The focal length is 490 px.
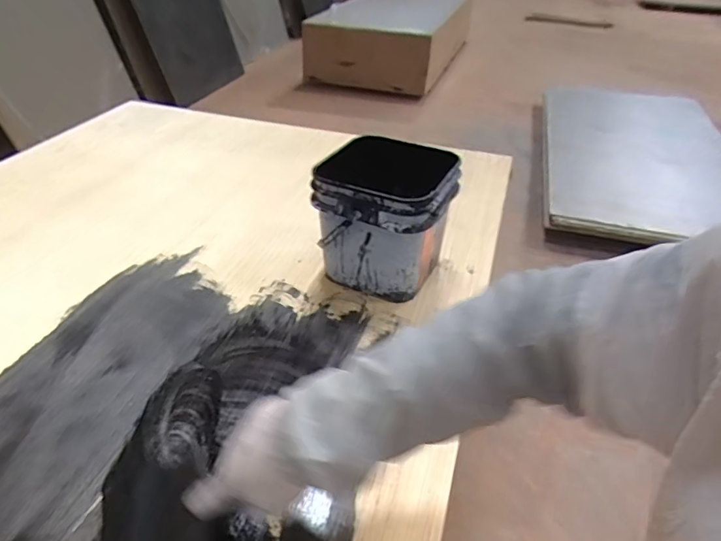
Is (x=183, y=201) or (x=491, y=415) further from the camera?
(x=183, y=201)

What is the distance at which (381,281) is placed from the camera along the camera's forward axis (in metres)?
0.805

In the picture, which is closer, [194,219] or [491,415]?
[491,415]

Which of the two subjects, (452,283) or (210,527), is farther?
(452,283)

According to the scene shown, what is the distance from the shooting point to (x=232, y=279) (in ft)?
2.782

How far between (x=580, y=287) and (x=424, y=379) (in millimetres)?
144

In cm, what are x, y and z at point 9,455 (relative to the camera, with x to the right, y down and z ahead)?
(-41.7, 21.9, 58.0)

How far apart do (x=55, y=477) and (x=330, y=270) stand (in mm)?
477

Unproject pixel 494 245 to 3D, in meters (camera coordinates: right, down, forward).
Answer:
(0.286, -0.054, 1.046)

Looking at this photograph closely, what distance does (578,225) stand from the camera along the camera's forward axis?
260.3cm

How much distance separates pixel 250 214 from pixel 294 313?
13.38 inches

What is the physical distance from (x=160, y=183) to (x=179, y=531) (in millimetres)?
816

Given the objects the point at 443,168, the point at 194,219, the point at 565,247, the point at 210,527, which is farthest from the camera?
the point at 565,247

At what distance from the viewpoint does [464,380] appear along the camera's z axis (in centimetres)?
41.5

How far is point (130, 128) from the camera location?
4.347ft

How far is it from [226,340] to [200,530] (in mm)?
288

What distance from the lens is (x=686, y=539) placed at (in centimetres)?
26.0

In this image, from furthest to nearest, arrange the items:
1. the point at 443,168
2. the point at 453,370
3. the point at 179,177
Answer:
1. the point at 179,177
2. the point at 443,168
3. the point at 453,370

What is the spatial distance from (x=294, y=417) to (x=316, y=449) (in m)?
0.036

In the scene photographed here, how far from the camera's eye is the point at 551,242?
8.573 feet

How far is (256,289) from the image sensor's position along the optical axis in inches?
32.88

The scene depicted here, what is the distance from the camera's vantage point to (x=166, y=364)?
0.702m

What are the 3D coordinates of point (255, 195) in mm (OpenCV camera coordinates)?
(-235, -167, 1088)
